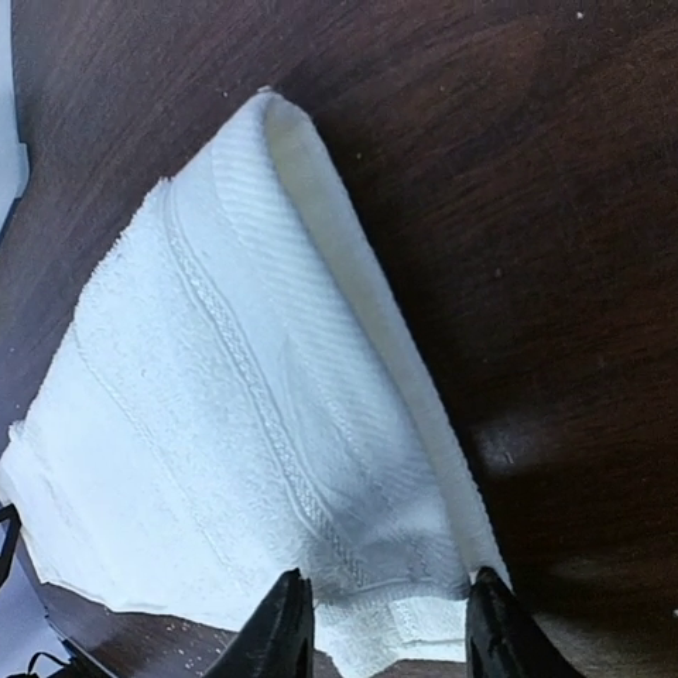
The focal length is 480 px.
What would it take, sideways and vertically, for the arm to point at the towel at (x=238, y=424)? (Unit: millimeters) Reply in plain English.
33 mm left and 30 mm up.
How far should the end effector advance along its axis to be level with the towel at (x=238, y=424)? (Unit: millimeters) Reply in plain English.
That'd be 21 mm.
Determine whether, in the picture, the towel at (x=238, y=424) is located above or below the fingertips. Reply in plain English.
In the picture, the towel at (x=238, y=424) is above the fingertips.
